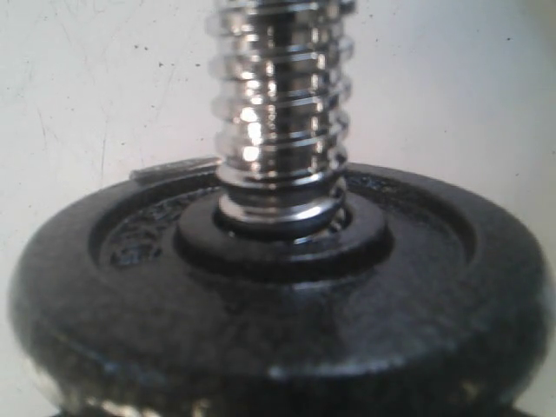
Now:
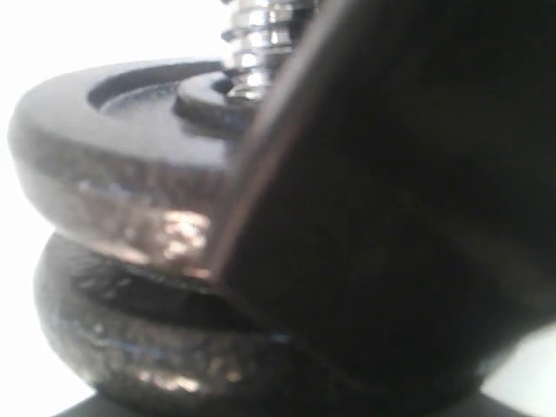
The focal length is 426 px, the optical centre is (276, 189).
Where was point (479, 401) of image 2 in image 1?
on the gripper
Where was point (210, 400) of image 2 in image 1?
on the gripper
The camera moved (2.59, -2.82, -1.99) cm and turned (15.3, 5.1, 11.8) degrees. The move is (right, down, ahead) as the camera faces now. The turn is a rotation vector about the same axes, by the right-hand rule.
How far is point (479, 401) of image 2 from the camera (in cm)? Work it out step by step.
Same point in image 1: it moves with the camera, so can't triangulate
Estimated depth ≈ 6.2 cm
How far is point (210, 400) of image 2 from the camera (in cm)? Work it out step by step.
Same point in image 1: it moves with the camera, so can't triangulate
Estimated depth ≈ 5.8 cm
